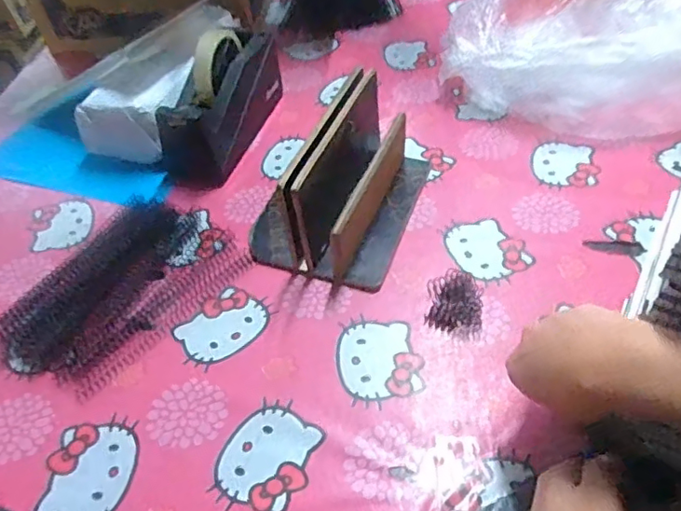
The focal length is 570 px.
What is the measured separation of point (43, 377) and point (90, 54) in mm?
643

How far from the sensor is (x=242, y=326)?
54.4cm

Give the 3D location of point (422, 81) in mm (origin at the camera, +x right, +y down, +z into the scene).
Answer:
(115, -245, 800)

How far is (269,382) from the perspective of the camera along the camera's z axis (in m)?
0.499

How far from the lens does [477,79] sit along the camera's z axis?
0.721 metres

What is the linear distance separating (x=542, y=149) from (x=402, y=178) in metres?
0.176

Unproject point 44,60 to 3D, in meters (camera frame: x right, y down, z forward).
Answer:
(-0.518, -0.341, 0.994)

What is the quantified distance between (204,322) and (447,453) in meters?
0.258

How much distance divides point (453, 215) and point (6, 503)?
48.2cm

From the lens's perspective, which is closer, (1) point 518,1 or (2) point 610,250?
(2) point 610,250

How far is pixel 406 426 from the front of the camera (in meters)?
0.461

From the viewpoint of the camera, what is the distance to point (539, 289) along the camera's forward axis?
0.542m

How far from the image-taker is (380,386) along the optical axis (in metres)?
0.488

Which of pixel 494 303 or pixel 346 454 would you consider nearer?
pixel 346 454

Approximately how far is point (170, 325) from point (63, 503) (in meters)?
0.172

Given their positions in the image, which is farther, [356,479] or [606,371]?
[356,479]

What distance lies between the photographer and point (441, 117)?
2.451 ft

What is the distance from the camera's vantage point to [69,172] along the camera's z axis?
72.1cm

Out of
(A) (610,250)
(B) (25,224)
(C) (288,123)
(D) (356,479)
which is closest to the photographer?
(D) (356,479)

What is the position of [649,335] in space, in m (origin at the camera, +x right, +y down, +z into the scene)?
(0.170, 0.044, 0.313)

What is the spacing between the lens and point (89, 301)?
0.563 m

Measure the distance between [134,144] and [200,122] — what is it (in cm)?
10.0

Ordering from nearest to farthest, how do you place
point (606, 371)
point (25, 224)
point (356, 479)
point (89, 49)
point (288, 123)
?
point (606, 371)
point (356, 479)
point (25, 224)
point (288, 123)
point (89, 49)
